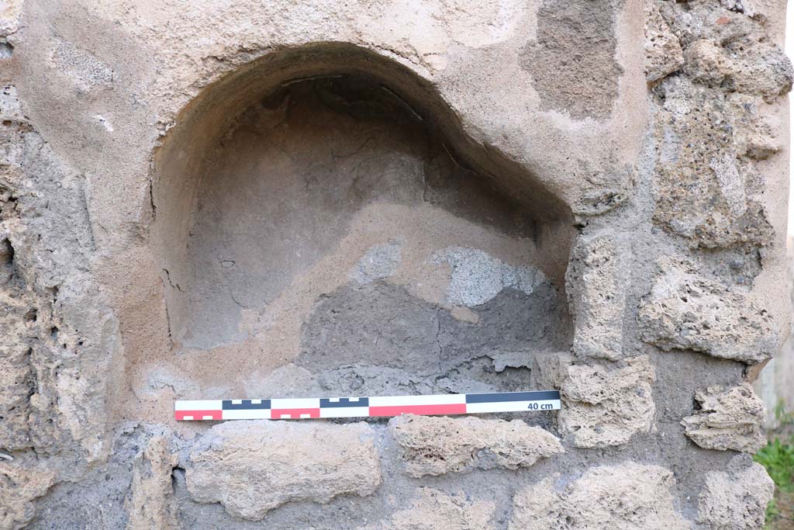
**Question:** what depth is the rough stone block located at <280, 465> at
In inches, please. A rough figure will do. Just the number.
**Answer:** 32

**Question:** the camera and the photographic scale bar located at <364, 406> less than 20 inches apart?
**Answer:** nope

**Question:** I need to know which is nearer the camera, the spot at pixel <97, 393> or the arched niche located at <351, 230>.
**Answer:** spot at pixel <97, 393>

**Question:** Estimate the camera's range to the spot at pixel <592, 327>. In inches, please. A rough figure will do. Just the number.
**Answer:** 33

